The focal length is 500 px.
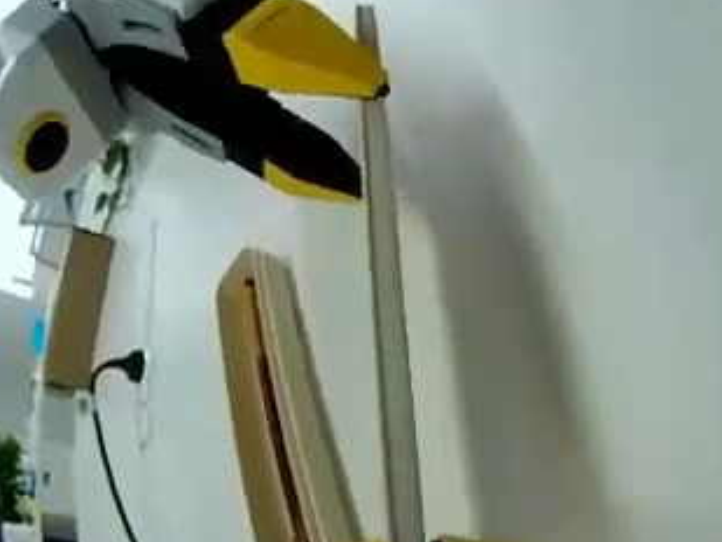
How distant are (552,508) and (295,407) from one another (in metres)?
0.124

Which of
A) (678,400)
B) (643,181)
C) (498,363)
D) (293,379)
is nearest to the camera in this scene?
(678,400)

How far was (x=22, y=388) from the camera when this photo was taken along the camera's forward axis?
3.875 metres

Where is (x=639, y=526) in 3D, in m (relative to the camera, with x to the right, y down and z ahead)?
(0.072, 0.067, 0.102)

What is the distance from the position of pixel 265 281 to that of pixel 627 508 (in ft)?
0.669

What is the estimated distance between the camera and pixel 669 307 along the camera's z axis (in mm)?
114

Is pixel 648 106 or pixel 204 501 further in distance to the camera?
pixel 204 501

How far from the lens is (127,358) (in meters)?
0.464

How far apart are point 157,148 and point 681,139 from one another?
751 mm

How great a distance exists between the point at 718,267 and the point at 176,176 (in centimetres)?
56.1

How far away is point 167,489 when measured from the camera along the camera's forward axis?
0.362 metres

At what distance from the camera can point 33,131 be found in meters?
0.147

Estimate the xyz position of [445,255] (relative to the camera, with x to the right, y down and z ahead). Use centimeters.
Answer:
(3.2, -0.6, 18.6)

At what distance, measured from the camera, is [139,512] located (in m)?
0.418

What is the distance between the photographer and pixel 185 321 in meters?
0.394

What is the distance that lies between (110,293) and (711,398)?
2.694 ft

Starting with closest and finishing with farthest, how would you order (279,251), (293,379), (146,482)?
(293,379) → (279,251) → (146,482)

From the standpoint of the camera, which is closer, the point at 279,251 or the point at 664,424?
the point at 664,424

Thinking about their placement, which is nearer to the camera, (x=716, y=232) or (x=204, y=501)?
(x=716, y=232)

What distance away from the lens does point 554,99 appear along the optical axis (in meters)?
0.164

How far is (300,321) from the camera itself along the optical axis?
9.92 inches

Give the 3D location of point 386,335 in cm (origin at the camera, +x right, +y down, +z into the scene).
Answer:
(0.6, 1.5, 11.5)
